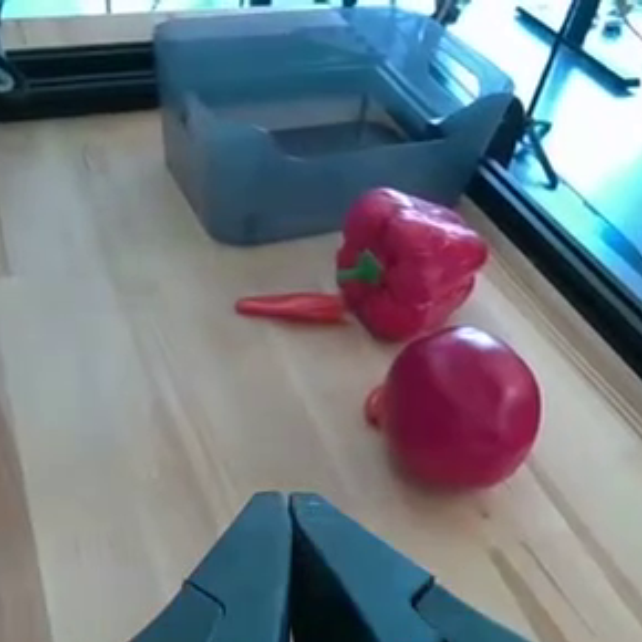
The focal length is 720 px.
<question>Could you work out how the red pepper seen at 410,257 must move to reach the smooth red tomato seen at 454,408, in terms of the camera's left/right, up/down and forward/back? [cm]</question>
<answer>0.3 right, 7.3 down, 5.9 back</answer>
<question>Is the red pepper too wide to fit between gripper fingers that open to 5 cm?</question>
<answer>Yes</answer>
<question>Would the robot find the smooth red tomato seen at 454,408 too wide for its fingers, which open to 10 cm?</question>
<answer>No</answer>
